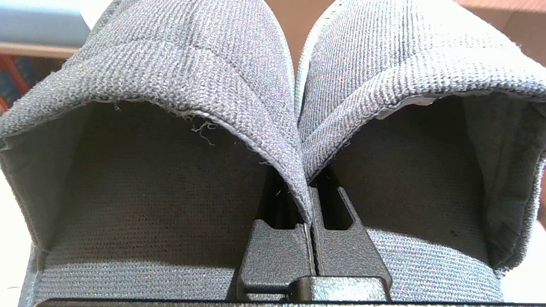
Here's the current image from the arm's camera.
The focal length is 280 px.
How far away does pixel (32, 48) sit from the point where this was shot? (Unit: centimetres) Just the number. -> 69.2
